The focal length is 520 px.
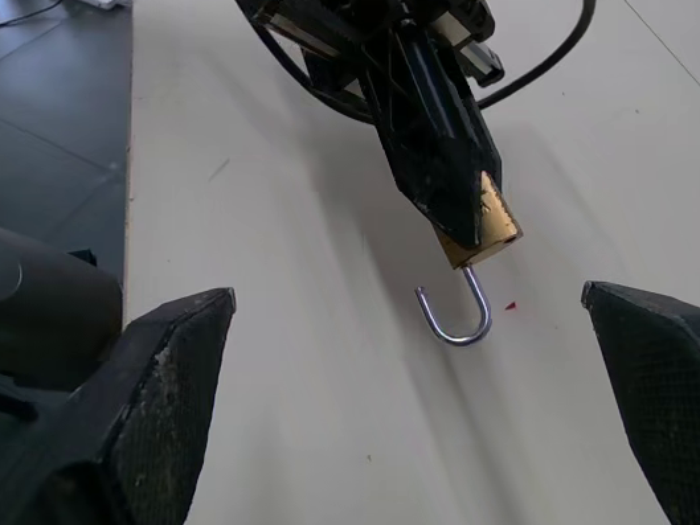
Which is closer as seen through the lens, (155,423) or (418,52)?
(155,423)

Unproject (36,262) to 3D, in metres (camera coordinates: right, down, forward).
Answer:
(-0.211, 0.000, 0.350)

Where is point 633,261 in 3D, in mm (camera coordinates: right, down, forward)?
(139, -1, 253)

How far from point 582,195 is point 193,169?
0.656ft

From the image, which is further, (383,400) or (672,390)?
(383,400)

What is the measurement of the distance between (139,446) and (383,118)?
12.8 centimetres

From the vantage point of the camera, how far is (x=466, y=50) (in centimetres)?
18.9

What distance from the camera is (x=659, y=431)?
78 millimetres

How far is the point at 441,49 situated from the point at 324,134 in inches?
4.28

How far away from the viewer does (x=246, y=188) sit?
0.25 meters

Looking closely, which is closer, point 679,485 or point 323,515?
point 679,485

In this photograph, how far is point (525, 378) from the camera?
21.3cm

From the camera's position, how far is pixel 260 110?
0.920 ft

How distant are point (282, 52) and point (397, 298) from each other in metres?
0.14

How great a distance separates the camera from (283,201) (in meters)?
0.25

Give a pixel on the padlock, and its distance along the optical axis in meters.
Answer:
(488, 233), 0.149 meters

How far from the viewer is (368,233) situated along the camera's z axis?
0.24m

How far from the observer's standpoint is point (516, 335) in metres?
0.22
